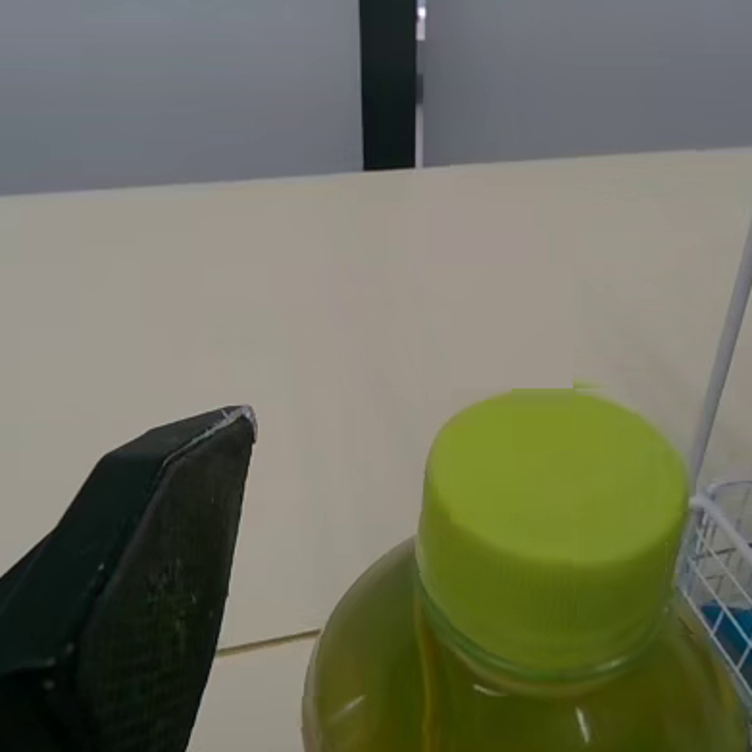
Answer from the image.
> Scrolling through this picture from its lower end, which of the yellow cap at (554, 491) or the green bottle at (516, 666) do you come across first?
A) the yellow cap
B) the green bottle
B
> Tearing strips off a print of this image starting at its top, which of the green bottle at (516, 666) or the yellow cap at (554, 491) is torn away first?
A) the yellow cap
B) the green bottle
A
